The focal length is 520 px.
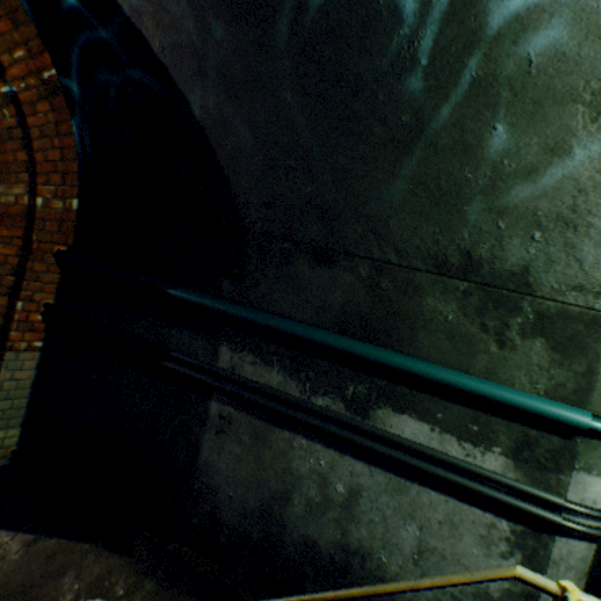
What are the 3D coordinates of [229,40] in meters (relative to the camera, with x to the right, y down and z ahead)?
(-0.45, -1.69, 3.32)

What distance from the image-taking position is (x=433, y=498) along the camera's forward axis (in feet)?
11.0

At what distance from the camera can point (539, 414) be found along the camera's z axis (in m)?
2.97

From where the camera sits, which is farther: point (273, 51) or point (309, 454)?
point (309, 454)

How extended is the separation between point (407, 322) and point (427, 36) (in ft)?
5.62

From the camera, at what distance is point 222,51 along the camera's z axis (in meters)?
3.40

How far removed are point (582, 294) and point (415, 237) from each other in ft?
3.33

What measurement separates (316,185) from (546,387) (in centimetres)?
194

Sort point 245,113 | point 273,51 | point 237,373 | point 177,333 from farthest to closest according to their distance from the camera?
1. point 177,333
2. point 237,373
3. point 245,113
4. point 273,51

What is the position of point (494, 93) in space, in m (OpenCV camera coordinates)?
(1.03, -1.10, 2.70)

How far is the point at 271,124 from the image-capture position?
3.56m

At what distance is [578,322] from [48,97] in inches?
174

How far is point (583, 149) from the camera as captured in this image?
2.63 meters

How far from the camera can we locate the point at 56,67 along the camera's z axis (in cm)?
439

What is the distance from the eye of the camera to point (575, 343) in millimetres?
2962

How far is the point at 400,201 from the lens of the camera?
130 inches

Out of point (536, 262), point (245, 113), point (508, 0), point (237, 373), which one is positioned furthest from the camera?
point (237, 373)

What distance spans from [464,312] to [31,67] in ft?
12.9

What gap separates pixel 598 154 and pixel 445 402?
5.52 feet

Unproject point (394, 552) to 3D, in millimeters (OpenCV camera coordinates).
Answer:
(615, 1623, 3448)

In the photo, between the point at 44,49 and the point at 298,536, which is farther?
the point at 44,49

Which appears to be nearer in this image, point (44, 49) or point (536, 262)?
point (536, 262)

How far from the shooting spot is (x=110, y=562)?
4.23 m
